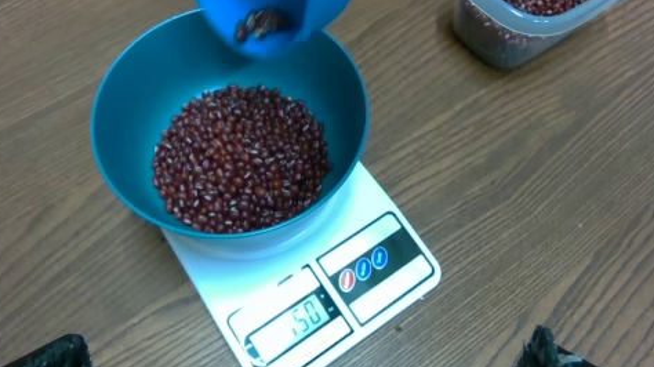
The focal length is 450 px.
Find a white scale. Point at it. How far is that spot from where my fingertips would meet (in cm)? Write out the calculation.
Where the fingertips would meet: pixel (307, 361), depth ≈ 9.5 cm
White scale: pixel (302, 286), depth ≈ 31.0 cm
Forward = object depth - fingertip depth = 31.0 - 9.5 = 21.5 cm
Right of the fingertips ≈ -0.5 cm
Down from the fingertips ≈ 2.4 cm
Distance = √(forward² + right² + down²) = √(21.5² + (-0.5)² + 2.4²) = 21.6 cm
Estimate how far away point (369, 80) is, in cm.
40.7
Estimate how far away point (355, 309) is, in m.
0.308
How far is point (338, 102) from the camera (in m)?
0.307
